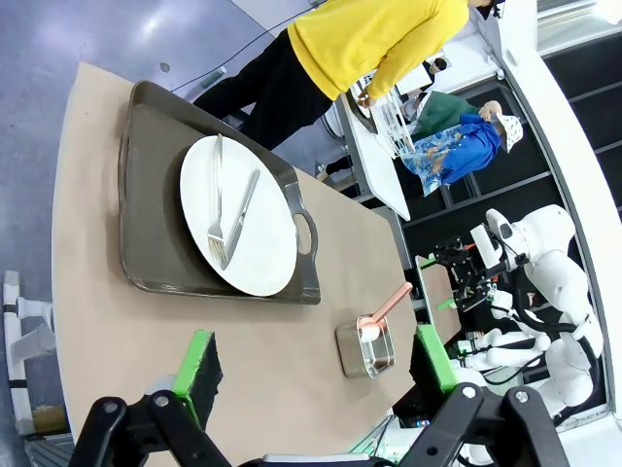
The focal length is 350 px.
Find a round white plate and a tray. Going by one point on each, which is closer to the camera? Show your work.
Round white plate: pixel (259, 269), depth: about 51.9 cm
Tray: pixel (162, 262), depth: about 38.5 cm
Comparison: 38.5 < 51.9
Answer: tray
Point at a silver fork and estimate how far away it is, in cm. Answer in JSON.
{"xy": [215, 233], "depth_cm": 46.2}
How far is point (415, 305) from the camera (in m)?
2.135
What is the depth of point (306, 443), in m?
0.490
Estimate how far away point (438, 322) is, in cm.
214.7
